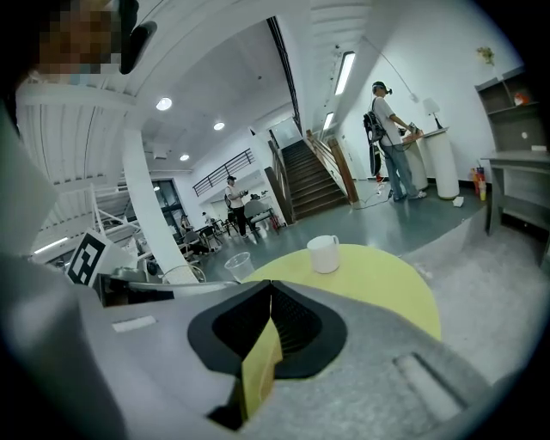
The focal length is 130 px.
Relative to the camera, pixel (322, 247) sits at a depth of 0.34 meters.
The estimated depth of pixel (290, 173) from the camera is 4.15 meters.
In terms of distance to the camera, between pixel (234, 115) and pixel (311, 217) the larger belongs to pixel (234, 115).
